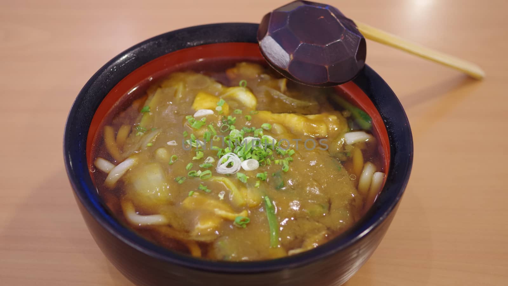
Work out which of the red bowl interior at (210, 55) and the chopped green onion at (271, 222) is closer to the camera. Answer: chopped green onion
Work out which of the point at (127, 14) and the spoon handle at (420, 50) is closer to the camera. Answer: spoon handle at (420, 50)
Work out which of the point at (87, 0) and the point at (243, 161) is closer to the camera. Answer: point at (243, 161)
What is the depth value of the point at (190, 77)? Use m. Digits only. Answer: 0.406
